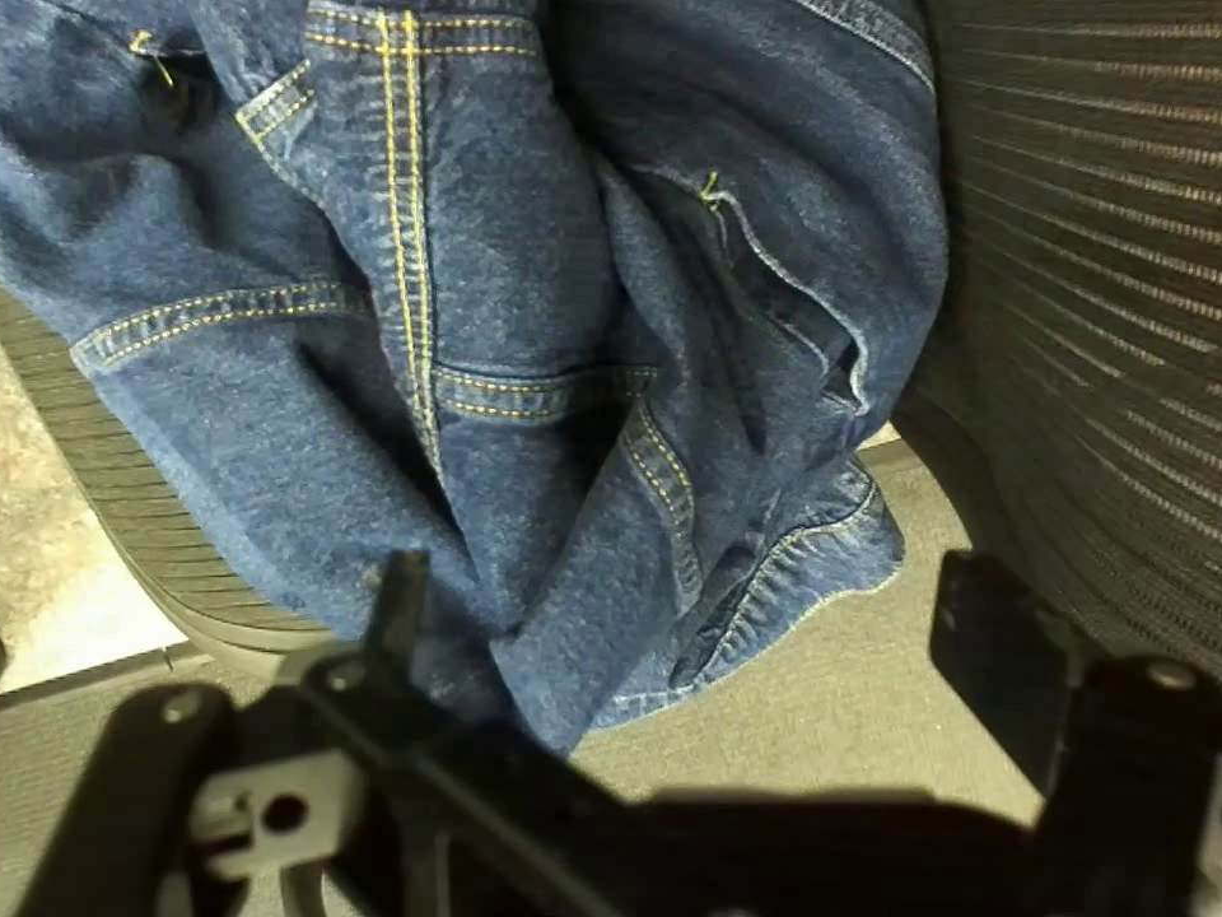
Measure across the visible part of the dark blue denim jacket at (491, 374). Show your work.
Real span ≈ 29.4 cm
Edges: (87, 374), (906, 374)
Span in the image = 906 - 87 = 819 px
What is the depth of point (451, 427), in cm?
28.7
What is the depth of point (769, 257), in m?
0.319
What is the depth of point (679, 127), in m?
0.308
